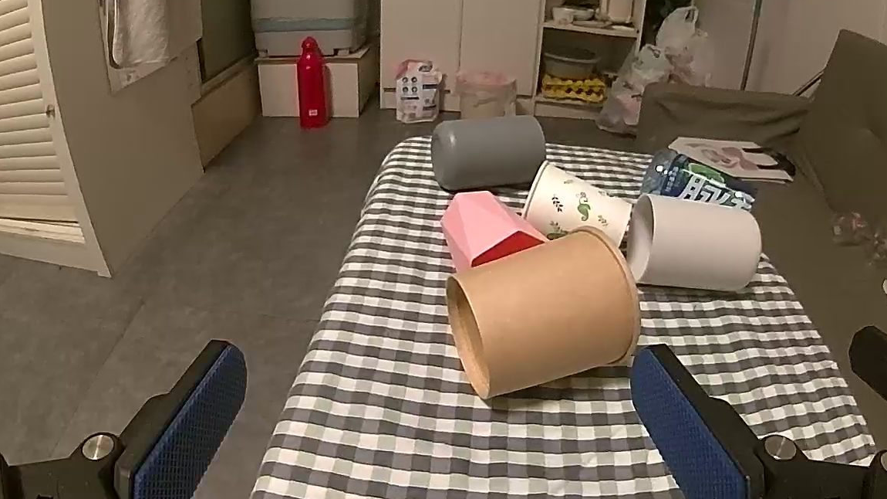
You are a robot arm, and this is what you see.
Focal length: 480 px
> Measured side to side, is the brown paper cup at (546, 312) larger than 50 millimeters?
Yes.
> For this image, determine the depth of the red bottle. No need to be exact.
Approx. 1843 millimeters.
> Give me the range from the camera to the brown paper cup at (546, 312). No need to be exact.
Approx. 229 millimeters.
